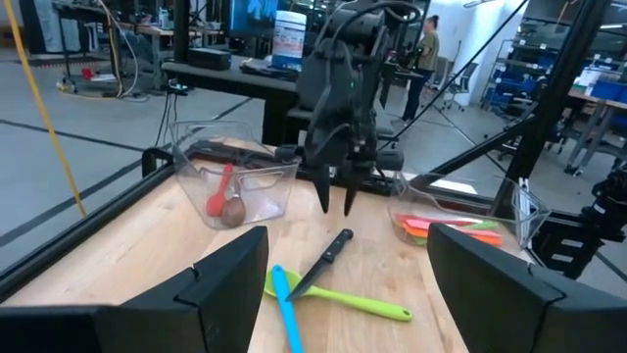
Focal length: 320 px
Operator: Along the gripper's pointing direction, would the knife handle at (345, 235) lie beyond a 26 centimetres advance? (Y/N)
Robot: Y
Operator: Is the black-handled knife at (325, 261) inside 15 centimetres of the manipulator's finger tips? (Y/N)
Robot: N
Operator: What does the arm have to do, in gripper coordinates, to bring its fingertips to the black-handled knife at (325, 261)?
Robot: right by 0.3 centimetres, down by 21.5 centimetres, forward by 29.9 centimetres
